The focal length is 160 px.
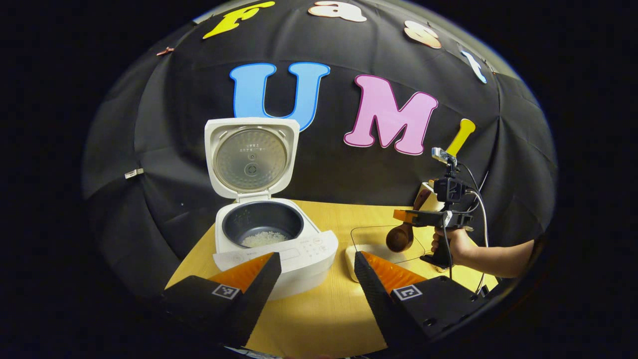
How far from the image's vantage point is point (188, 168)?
54.3 centimetres

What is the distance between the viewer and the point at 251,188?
44.1 cm

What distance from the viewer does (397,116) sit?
0.48 metres

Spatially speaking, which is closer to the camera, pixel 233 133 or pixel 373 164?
pixel 233 133

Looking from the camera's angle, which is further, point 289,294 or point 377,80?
point 377,80

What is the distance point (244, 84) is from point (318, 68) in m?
0.25

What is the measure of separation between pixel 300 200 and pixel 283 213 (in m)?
0.29

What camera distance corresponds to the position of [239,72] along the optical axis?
1.186 feet

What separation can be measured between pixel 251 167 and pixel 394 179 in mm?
591

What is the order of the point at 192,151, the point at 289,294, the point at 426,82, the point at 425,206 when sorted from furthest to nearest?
the point at 425,206
the point at 192,151
the point at 426,82
the point at 289,294

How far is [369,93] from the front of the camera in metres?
0.44

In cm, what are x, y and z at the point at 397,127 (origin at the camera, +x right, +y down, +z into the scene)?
(29.4, -23.7, 51.2)

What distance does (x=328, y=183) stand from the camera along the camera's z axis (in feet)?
2.23

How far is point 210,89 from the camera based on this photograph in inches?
14.94

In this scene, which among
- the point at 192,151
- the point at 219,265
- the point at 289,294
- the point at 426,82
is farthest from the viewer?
the point at 192,151

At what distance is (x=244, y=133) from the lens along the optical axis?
1.111 feet

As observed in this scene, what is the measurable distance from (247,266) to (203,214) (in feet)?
2.61

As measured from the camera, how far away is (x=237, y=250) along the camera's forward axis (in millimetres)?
256

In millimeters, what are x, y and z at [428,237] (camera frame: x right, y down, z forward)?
(500, 275, 562)

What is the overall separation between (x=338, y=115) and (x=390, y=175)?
1.224ft

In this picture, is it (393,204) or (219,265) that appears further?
(393,204)

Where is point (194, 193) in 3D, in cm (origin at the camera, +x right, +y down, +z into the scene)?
(-60.2, 5.2, 60.0)

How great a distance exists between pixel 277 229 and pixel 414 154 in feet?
2.06
